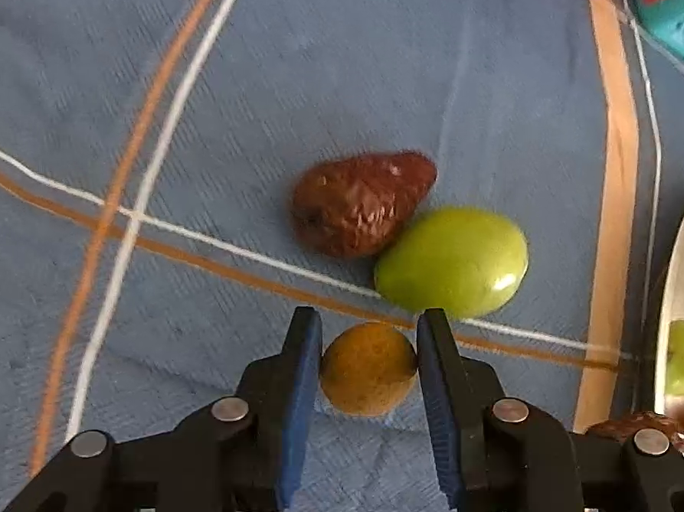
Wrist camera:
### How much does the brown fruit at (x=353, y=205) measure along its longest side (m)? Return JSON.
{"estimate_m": 0.04}

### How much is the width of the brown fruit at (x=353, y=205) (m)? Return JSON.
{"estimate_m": 0.03}

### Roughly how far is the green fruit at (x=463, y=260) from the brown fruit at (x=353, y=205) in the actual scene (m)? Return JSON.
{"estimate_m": 0.04}

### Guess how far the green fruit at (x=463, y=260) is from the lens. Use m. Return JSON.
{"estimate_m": 0.14}

